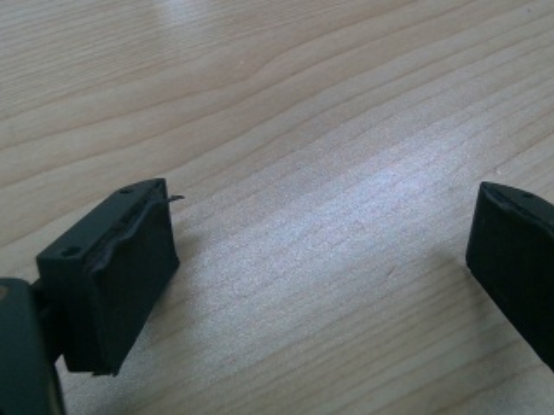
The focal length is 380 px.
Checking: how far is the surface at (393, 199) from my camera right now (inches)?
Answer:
The surface at (393, 199) sits about 4.4 inches away.
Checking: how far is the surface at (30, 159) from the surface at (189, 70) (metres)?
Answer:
Close to 0.058 metres.
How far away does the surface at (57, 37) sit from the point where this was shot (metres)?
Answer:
I'd estimate 0.141 metres.
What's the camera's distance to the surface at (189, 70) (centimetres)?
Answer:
It's roughly 13.4 centimetres from the lens.
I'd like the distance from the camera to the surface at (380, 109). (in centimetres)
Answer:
12.7 centimetres or so.
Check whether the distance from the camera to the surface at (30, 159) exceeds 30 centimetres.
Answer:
Nope
